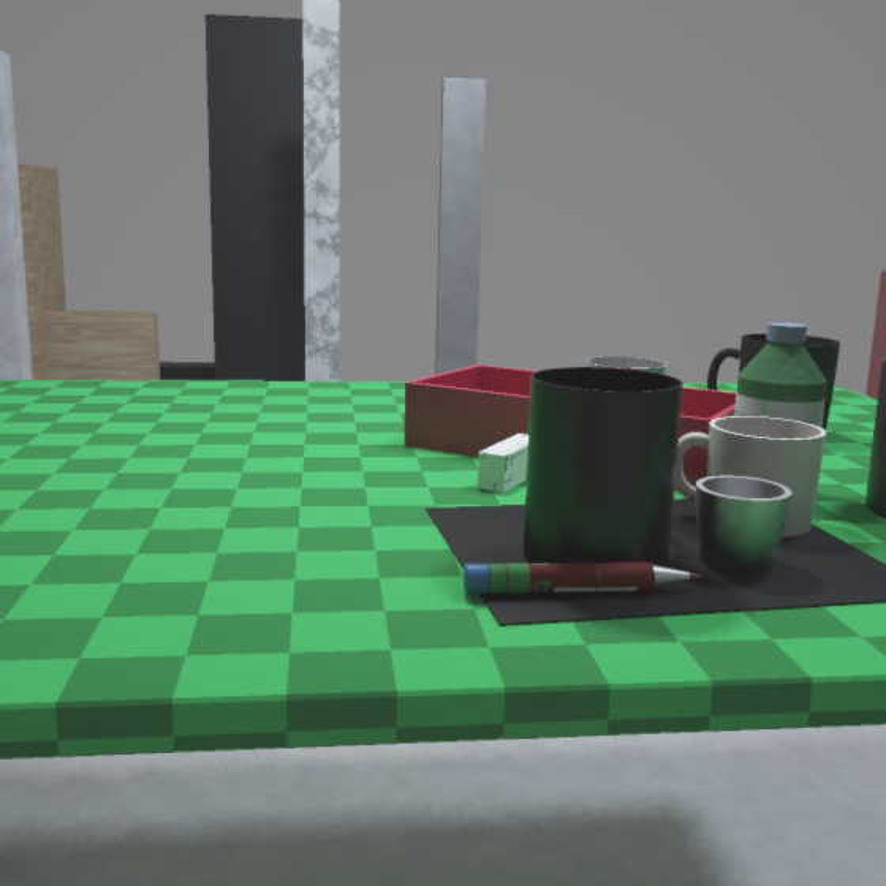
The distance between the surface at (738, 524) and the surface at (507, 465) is 234 millimetres.
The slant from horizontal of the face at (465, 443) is 90°.
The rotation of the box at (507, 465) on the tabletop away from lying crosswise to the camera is 63°.
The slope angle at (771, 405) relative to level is 90°.
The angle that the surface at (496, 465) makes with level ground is 90°.
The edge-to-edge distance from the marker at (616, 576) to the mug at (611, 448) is 5 millimetres.
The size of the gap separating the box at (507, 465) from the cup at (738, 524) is 188 millimetres.
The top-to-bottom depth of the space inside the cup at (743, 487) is 44 millimetres.
